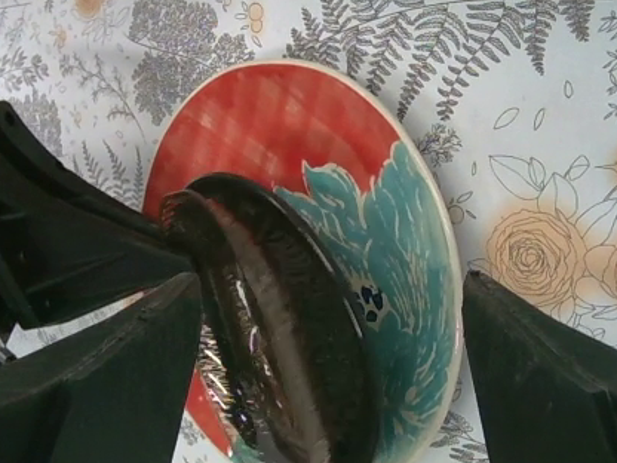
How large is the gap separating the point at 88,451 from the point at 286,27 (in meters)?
0.256

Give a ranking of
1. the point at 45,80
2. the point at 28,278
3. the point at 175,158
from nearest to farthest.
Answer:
the point at 28,278 < the point at 175,158 < the point at 45,80

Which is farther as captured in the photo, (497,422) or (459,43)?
(459,43)

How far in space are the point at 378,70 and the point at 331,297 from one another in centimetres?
10.7

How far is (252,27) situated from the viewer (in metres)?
0.317

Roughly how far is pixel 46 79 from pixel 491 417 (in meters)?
0.465

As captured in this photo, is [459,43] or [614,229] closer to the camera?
[614,229]

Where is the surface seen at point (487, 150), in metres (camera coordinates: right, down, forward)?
(0.074, -0.033, 0.236)

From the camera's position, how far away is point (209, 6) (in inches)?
13.30

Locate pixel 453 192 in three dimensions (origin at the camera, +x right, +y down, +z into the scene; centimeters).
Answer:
(6.2, -1.7, 24.8)

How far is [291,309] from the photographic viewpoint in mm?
259

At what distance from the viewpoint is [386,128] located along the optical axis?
0.235 meters

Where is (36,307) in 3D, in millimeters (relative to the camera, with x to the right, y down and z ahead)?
(-124, 35, 272)

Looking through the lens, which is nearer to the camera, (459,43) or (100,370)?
(100,370)

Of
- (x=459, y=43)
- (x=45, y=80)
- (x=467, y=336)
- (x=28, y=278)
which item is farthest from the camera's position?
(x=45, y=80)

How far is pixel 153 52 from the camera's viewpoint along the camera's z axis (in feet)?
1.242

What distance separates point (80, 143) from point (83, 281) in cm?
21.0

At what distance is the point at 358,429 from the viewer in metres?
0.232

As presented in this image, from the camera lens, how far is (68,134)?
46.3cm

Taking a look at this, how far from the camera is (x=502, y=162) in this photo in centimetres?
23.2

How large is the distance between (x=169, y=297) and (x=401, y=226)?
14.1 centimetres

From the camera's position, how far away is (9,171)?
253 mm

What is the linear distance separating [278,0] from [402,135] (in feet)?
0.404
